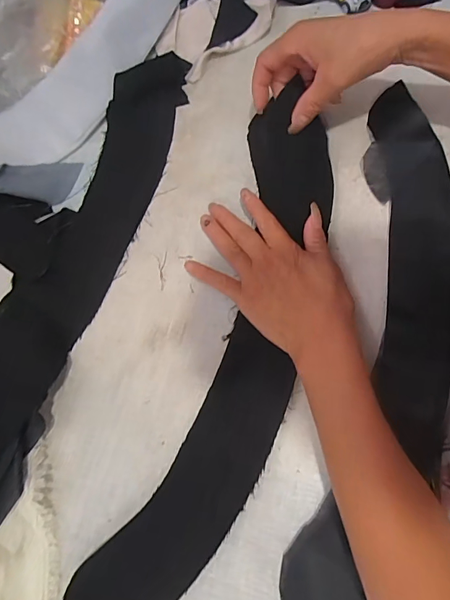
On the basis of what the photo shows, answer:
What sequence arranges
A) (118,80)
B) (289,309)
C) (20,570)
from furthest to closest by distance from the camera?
(118,80)
(20,570)
(289,309)

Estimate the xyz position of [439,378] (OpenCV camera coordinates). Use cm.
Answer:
(27.2, 9.8, 50.0)

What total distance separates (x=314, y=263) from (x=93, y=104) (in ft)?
0.910

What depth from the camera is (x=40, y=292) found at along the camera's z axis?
1.235 ft

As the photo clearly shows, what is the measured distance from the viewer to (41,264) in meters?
0.380

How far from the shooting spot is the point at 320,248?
0.330 metres

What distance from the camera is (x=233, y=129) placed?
39.7cm

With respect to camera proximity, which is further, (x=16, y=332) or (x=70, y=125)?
(x=70, y=125)

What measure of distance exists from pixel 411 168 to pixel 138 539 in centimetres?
38.0

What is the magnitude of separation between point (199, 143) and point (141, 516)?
33.2cm

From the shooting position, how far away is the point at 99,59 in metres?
0.390

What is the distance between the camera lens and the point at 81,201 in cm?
40.6

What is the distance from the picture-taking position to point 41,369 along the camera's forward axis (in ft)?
1.186

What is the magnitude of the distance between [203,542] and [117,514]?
0.073 m

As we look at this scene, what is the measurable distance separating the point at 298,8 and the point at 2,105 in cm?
32.9

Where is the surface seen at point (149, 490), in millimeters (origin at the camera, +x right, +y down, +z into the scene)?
(-57, 147, 342)

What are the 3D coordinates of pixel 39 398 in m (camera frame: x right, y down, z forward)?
(-0.147, 0.077, 0.352)

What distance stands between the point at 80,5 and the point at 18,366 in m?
0.346

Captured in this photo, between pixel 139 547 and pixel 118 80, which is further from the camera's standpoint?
pixel 118 80

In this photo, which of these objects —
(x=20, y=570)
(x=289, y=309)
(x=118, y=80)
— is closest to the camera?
(x=289, y=309)

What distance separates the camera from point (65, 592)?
13.24 inches

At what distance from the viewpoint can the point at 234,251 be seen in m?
0.350

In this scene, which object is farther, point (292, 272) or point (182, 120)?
point (182, 120)
